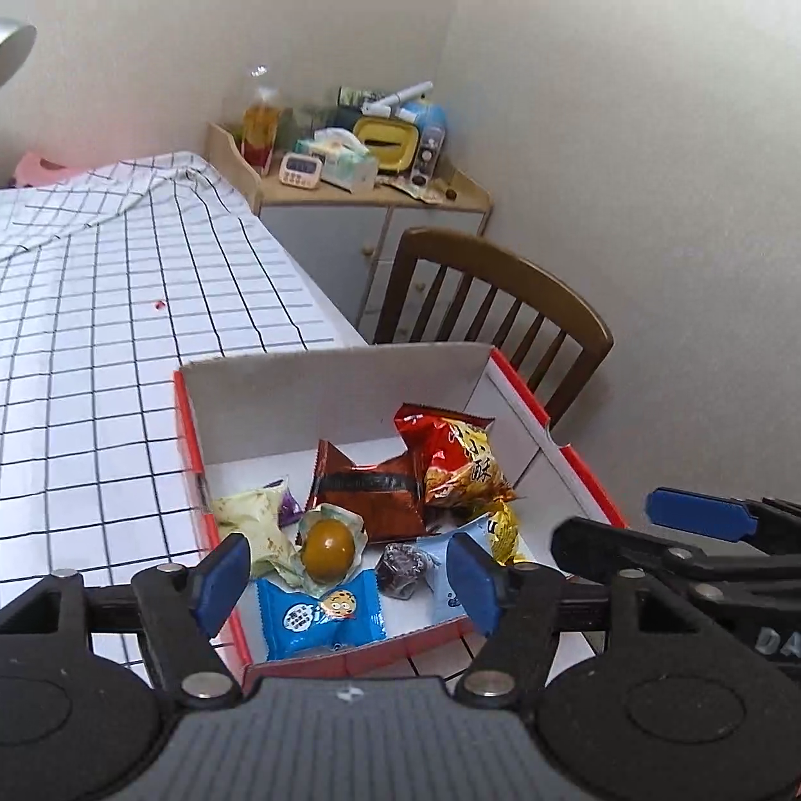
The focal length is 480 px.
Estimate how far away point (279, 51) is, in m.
0.829
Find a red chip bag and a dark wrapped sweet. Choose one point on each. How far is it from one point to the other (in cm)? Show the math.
Red chip bag: at (457, 463), depth ~ 35.7 cm
Dark wrapped sweet: at (403, 566), depth ~ 33.0 cm
Gap across the image ~ 8.4 cm
Depth gap = 35.7 - 33.0 = 2.7 cm
Distance = sqrt(gap across the image**2 + depth gap**2) = sqrt(8.4**2 + 2.7**2) = 8.8 cm
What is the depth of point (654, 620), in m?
0.078
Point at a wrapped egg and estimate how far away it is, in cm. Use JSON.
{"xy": [329, 546], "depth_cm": 33.1}
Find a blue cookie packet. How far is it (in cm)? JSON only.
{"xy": [319, 614], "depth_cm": 28.5}
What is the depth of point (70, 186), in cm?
68.9
